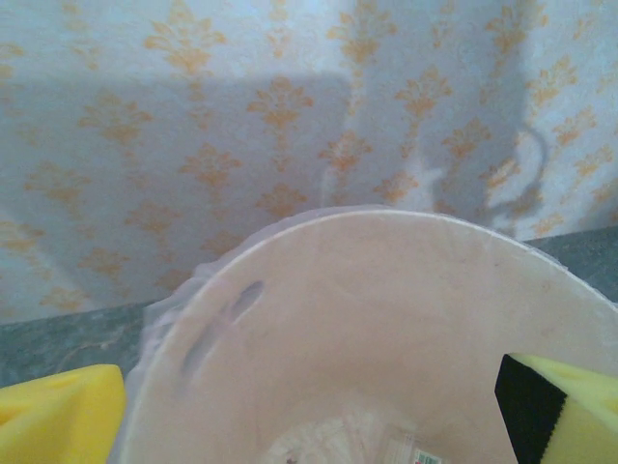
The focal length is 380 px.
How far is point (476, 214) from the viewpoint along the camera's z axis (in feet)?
1.778

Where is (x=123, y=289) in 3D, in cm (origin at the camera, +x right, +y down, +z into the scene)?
(-23.9, 7.5, 49.9)

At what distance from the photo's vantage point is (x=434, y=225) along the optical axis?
24.6 centimetres

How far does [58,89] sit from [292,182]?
226mm

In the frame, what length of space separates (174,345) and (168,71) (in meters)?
0.223

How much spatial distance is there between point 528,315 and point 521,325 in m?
0.011

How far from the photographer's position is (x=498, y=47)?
34.7 centimetres

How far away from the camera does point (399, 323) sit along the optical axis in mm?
331

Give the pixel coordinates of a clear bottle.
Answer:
(386, 447)

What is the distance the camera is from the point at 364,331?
1.143 feet

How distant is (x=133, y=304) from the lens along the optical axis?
52.5cm

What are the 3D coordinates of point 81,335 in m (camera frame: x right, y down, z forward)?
(-0.292, 0.135, 0.494)

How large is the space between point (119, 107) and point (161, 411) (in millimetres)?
250

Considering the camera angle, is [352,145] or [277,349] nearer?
[277,349]

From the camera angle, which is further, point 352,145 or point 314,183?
point 314,183

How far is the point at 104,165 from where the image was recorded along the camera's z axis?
13.95 inches

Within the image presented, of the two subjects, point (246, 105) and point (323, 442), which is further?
point (323, 442)

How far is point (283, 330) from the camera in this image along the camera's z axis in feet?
0.985
